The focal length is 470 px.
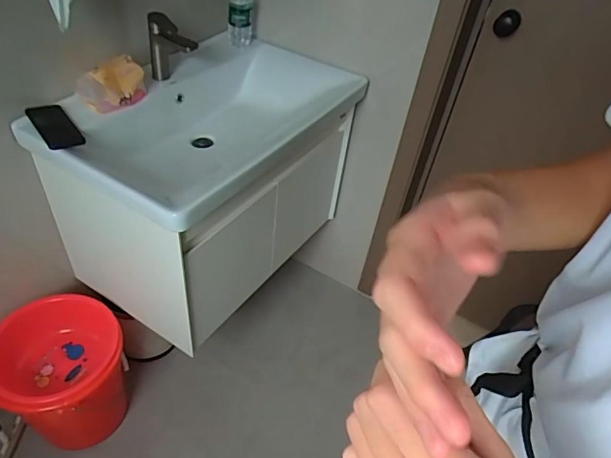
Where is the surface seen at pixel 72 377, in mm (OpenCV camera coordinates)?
(-625, 398, 1205)

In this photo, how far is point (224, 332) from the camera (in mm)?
1646

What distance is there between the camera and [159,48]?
117.1 centimetres

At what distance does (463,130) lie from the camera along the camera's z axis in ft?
4.960

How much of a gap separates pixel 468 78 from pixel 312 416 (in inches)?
42.99

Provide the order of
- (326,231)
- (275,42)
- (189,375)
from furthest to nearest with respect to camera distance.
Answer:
1. (326,231)
2. (189,375)
3. (275,42)

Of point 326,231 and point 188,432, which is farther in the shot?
point 326,231

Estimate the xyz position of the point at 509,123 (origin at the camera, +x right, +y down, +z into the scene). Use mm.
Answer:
(633, -325, 1536)

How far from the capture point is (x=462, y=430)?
175 mm

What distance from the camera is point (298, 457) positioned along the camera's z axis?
1.344 meters

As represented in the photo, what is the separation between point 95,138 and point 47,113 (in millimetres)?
114

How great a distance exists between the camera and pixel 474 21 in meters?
1.257

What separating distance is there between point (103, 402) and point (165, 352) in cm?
31.4

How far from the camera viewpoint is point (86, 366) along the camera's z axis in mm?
1222

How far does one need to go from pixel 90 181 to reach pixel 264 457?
36.30 inches

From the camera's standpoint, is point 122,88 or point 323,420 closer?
point 122,88

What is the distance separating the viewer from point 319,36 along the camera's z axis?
1.321 meters

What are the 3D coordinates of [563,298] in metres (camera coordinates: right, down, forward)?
(0.202, 0.056, 0.376)

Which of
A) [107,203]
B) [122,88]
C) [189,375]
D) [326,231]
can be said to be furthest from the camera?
[326,231]

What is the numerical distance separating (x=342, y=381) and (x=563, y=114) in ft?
3.600

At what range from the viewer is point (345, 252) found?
5.801ft

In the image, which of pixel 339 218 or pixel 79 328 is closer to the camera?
pixel 79 328

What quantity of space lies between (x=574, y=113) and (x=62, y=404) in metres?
1.686
